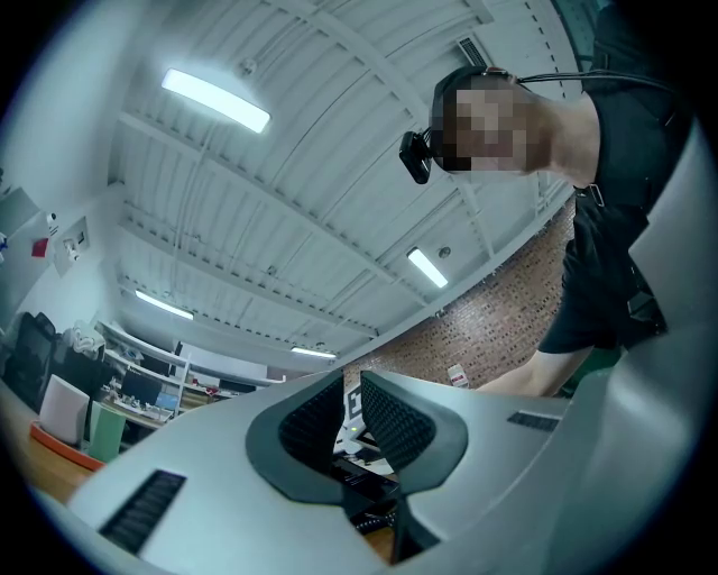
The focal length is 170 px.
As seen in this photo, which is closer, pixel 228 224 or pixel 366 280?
pixel 228 224

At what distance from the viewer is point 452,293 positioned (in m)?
3.203

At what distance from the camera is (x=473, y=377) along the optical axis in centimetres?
232.7

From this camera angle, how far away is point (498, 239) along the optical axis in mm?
2745

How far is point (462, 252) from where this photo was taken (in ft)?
9.531

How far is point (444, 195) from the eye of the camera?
81.33 inches

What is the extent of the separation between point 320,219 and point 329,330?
2.705 metres

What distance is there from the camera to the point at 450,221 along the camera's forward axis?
7.889ft

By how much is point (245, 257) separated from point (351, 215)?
163.5 centimetres

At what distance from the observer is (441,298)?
3355 mm

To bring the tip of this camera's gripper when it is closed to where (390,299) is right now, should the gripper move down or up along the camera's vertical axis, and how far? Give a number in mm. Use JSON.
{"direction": "down", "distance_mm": 234}

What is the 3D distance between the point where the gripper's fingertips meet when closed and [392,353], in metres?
4.009

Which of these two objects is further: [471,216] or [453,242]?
[453,242]

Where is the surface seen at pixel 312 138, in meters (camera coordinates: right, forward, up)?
(-0.461, 1.373, 1.494)

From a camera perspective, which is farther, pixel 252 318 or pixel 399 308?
pixel 399 308

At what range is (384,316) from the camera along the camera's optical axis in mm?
3933

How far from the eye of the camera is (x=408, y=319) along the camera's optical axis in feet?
12.240

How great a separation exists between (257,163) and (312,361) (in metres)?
4.835

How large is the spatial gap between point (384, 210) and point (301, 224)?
1.082 m

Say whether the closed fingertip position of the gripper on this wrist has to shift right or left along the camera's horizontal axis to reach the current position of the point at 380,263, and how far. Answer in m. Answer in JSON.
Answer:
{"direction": "right", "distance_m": 0.375}

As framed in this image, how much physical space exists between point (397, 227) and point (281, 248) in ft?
5.512

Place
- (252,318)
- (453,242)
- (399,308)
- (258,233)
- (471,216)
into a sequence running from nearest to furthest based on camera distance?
(258,233) < (471,216) < (453,242) < (252,318) < (399,308)

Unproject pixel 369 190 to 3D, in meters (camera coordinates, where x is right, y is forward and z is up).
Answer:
(0.143, 1.906, 1.162)

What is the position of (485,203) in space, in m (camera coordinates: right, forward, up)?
(2.044, 2.193, 1.315)

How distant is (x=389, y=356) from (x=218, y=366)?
4.916 meters

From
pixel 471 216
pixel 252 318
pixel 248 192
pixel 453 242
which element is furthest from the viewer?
pixel 252 318

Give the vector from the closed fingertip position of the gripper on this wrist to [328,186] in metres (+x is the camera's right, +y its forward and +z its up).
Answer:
(-0.351, 1.672, 1.192)
